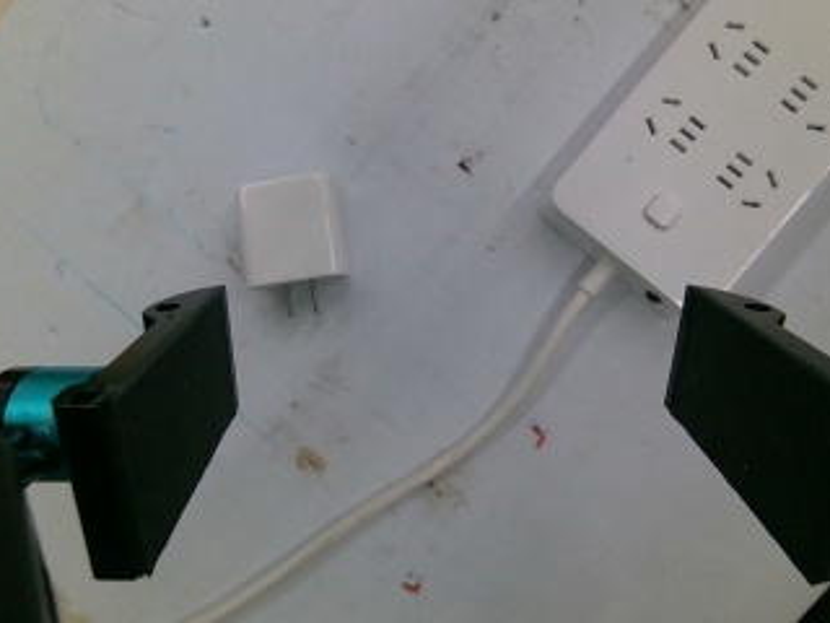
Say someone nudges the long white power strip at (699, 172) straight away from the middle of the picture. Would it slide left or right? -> right
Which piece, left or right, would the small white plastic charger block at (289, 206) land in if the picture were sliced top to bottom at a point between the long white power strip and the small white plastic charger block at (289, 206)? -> left
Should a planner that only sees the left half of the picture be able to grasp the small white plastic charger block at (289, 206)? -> yes
